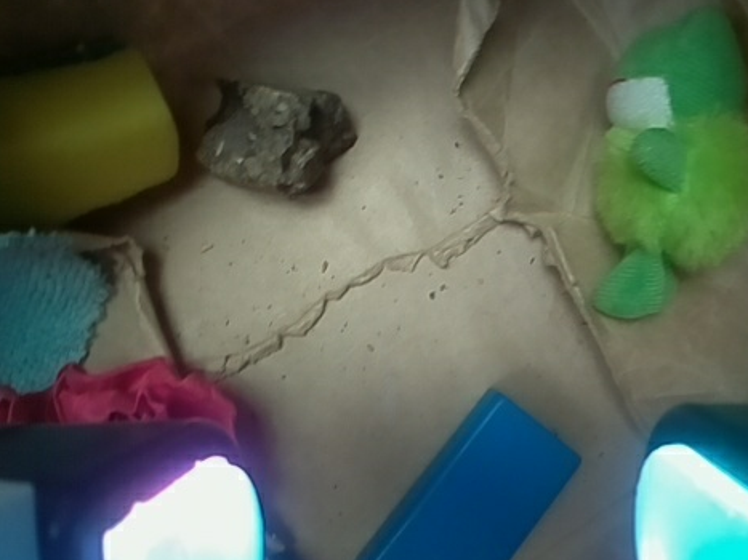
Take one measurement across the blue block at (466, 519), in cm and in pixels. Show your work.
True size ≈ 3.2 cm
Edge pixels: (417, 482), (511, 554)
Size in pixels = sqrt((511 - 417)^2 + (554 - 482)^2) = 118 px
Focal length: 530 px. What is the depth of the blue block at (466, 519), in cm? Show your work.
Distance = focal length * true size / size in pixels = 530 * 3.2 / 118 = 14.4 cm
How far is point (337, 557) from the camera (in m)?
0.149
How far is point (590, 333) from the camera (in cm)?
15.8
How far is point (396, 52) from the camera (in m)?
0.164
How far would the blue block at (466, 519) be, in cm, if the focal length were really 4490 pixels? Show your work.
Distance = focal length * true size / size in pixels = 4490 * 3.2 / 118 = 121.8 cm
